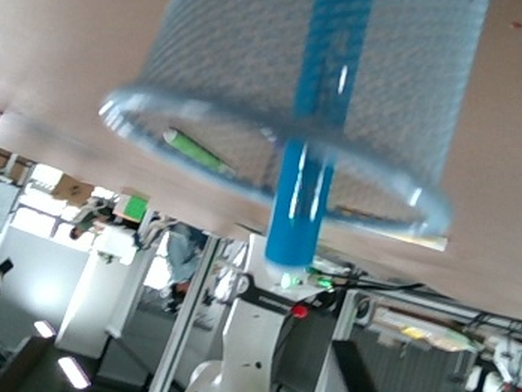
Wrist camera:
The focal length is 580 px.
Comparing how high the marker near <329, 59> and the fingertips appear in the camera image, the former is higher.
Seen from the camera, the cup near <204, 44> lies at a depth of 11 centimetres.
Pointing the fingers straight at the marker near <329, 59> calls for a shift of 3 centimetres right and 8 centimetres up.
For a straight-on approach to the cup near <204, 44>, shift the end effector 0 centimetres right and 9 centimetres up.
